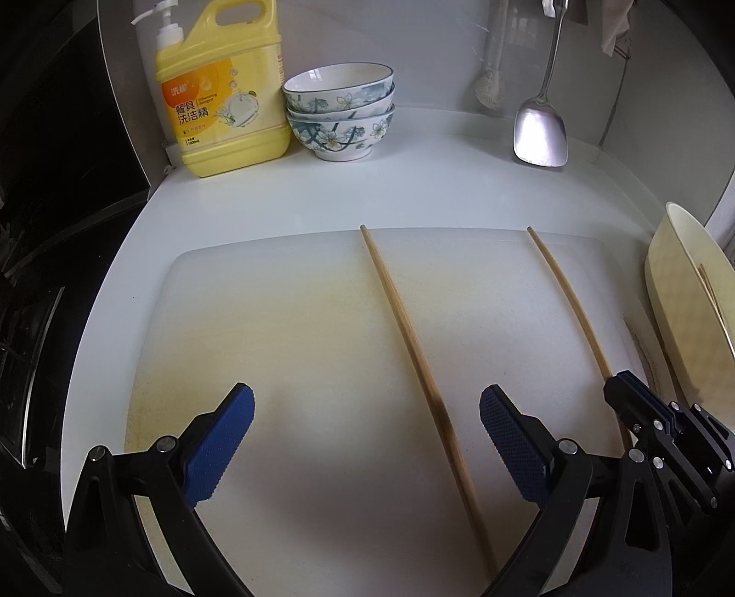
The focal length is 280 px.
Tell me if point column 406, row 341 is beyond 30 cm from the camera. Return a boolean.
False

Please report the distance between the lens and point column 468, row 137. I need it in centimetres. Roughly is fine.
34 cm

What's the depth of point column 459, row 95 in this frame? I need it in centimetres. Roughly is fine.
29 cm

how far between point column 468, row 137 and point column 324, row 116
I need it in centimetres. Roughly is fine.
23 cm

